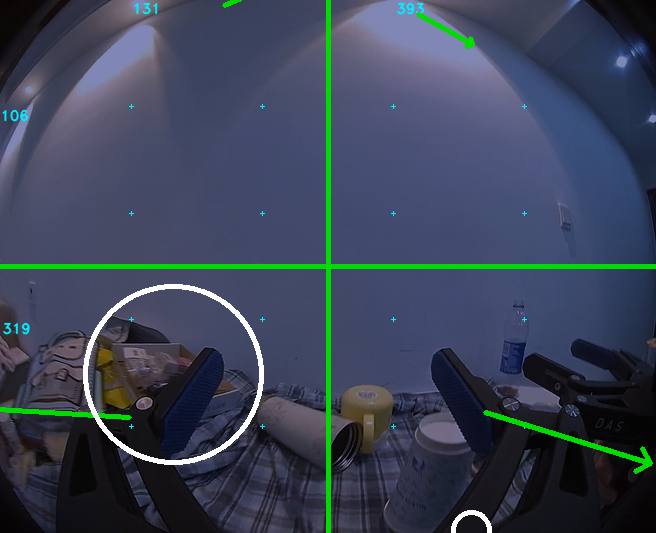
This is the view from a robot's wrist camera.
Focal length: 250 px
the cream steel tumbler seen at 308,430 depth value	11.6 in
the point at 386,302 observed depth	22.5 in
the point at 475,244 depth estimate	23.3 in
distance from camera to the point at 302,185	22.1 in
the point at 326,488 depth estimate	9.5 in
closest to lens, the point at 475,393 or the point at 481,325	the point at 475,393
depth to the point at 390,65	22.8 in
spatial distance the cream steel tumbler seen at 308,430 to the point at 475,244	23.4 in
